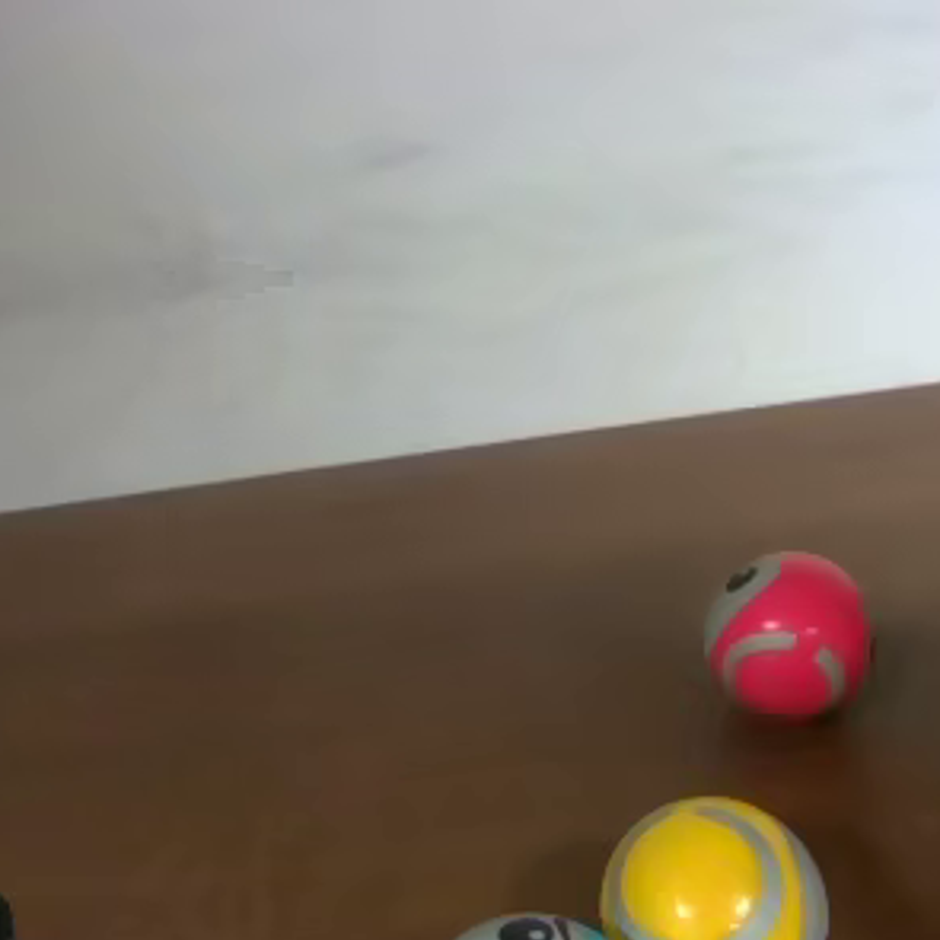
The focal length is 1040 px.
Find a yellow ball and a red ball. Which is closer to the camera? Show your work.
Yellow ball: pixel (712, 881), depth ≈ 25.0 cm
Red ball: pixel (791, 632), depth ≈ 34.8 cm
Depths: 25.0 < 34.8
Answer: yellow ball
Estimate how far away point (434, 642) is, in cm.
45.2
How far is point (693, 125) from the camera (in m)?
0.546
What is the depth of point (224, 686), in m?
0.442
